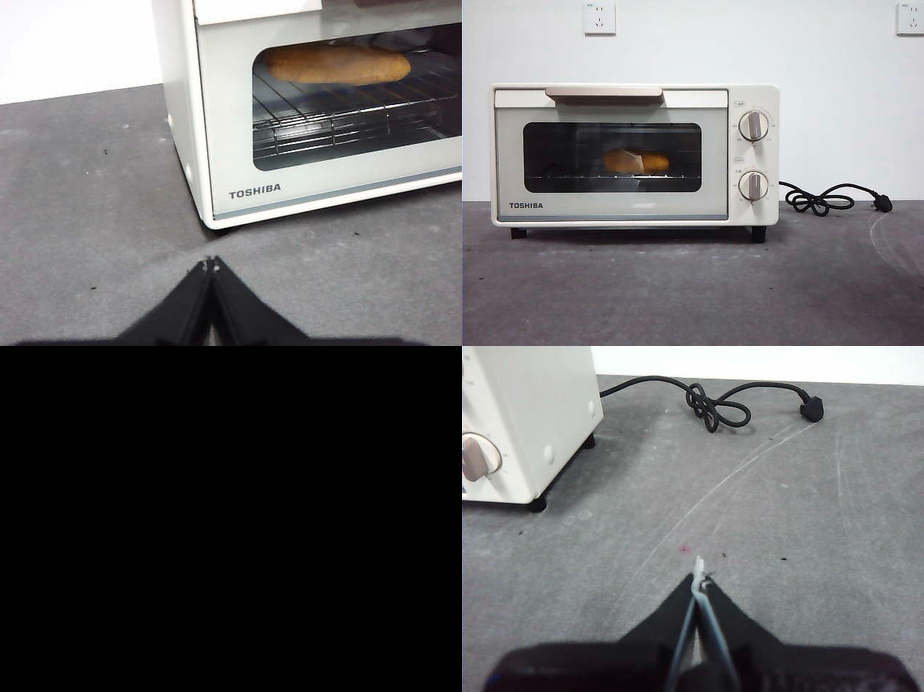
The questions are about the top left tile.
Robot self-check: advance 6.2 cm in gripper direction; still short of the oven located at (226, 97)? yes
